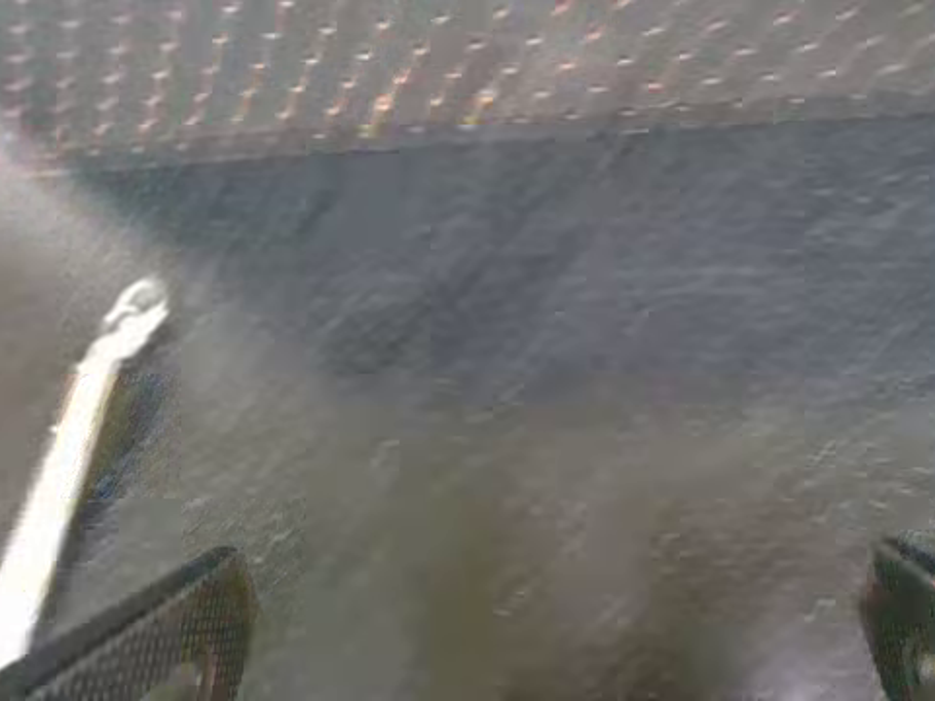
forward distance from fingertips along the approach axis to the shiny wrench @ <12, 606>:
3.2 in
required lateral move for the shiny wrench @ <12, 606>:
left
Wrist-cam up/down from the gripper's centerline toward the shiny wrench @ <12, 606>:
down
